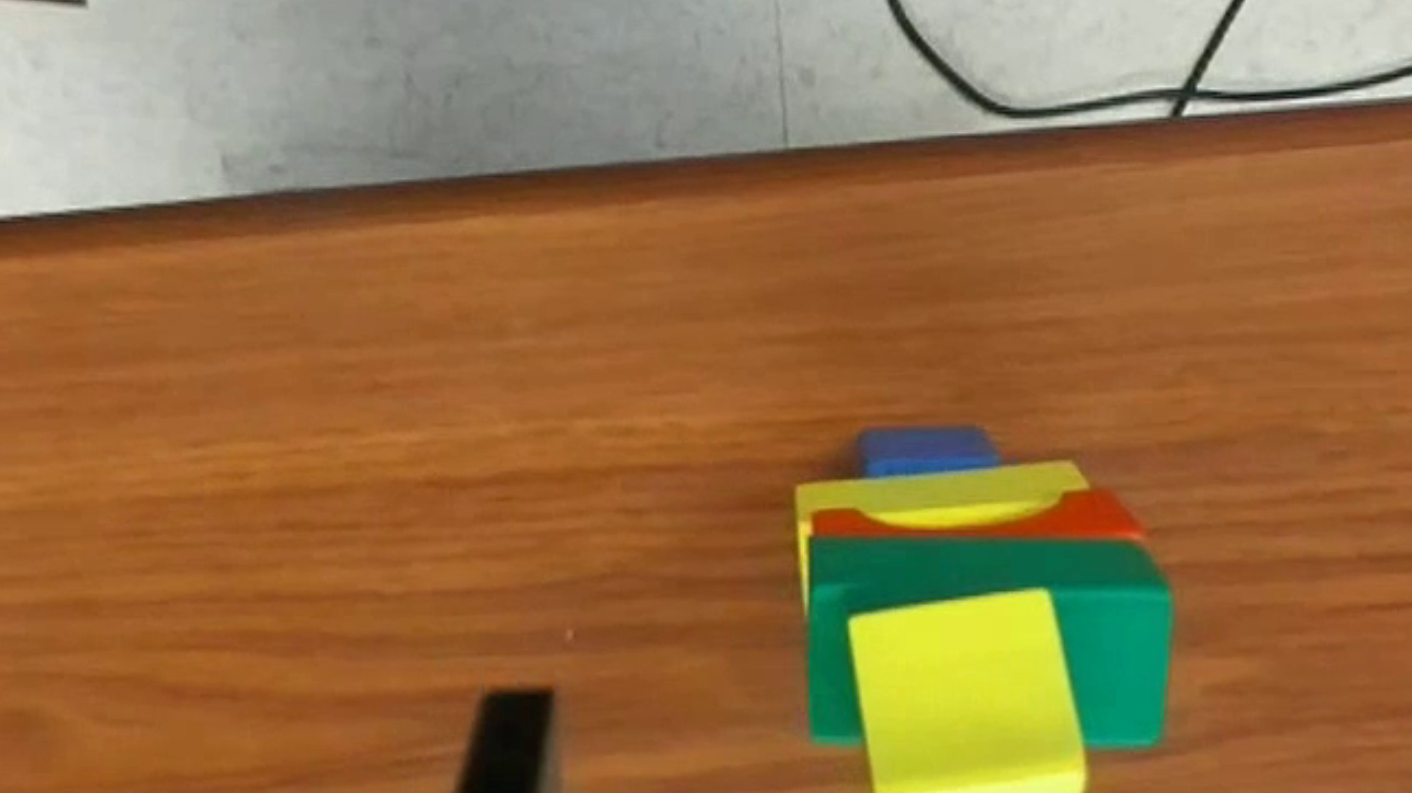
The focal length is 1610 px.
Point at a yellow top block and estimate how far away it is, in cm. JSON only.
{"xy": [978, 767], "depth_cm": 20.6}
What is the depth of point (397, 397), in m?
0.372
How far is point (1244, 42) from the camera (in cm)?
101.7
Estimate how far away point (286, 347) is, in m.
0.370
